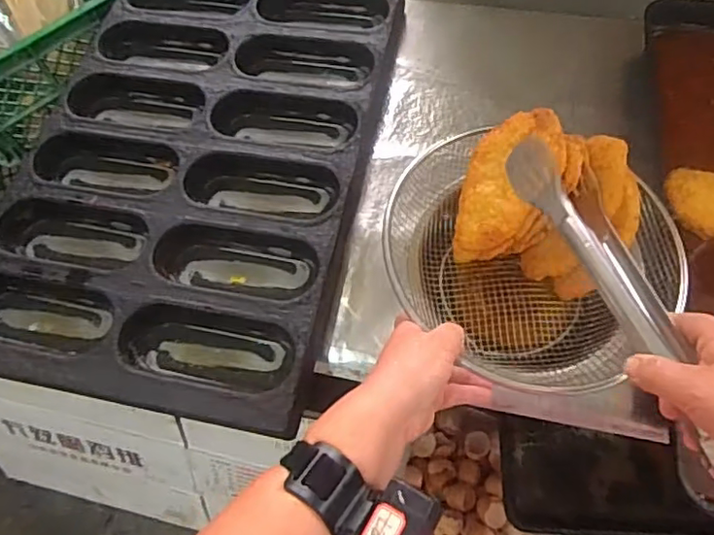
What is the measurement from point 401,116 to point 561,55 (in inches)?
9.01

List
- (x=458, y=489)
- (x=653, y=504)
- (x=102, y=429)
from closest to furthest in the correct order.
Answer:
(x=653, y=504), (x=458, y=489), (x=102, y=429)

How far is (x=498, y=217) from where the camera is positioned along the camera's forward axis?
0.515 meters

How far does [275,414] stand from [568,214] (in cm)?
32.1

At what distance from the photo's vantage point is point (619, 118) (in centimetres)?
72.1

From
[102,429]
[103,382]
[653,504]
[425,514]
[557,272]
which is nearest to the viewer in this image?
[425,514]

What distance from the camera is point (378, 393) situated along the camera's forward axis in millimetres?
410

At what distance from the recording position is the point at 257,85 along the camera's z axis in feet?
2.452

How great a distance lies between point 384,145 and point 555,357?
1.122 feet

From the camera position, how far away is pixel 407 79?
781 mm

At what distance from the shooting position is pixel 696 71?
713mm

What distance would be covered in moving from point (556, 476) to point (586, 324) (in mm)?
245

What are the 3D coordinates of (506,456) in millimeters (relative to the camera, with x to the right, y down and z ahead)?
(173, 216, 701)

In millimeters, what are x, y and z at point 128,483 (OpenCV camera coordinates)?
(-452, 424, 1242)

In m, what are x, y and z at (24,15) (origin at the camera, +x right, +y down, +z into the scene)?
(-0.584, -0.446, 1.028)

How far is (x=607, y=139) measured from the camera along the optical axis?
52.0 centimetres

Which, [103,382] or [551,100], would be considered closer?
[103,382]

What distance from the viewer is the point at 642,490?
2.264ft

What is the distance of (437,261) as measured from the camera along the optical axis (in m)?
0.586

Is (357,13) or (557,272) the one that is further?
(357,13)

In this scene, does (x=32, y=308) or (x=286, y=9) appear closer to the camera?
(x=32, y=308)

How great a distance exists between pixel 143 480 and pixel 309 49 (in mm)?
849

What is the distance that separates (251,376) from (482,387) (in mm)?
251
